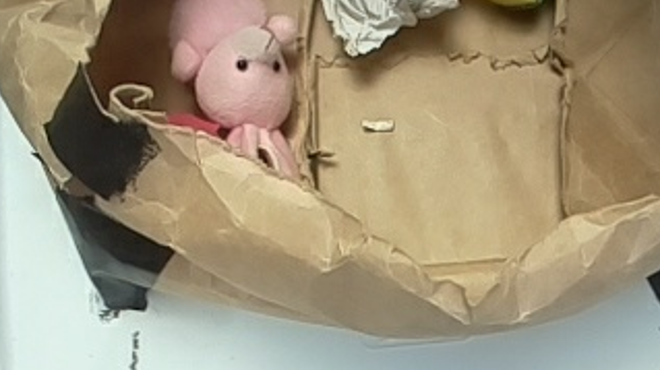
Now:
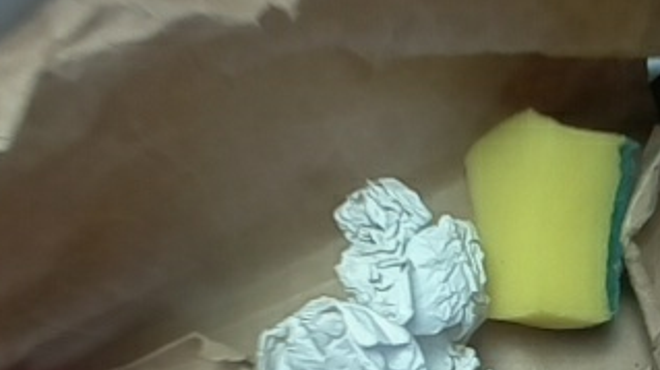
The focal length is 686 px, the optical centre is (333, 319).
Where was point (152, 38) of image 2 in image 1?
out of view
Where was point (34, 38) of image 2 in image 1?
out of view
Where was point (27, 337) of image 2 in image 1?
out of view
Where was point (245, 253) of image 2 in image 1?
out of view
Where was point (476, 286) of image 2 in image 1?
out of view
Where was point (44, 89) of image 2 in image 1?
out of view
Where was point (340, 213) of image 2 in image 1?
out of view
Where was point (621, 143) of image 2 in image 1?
out of view
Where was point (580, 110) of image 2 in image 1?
out of view
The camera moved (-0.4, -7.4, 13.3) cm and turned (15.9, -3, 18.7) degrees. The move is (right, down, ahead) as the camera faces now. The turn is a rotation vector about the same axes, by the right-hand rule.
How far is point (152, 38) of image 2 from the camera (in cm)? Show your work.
Same point in image 1: out of view, so can't triangulate
Depth ≈ 12.9 cm
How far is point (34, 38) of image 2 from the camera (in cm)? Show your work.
Same point in image 1: out of view, so can't triangulate
Depth ≈ 12.5 cm
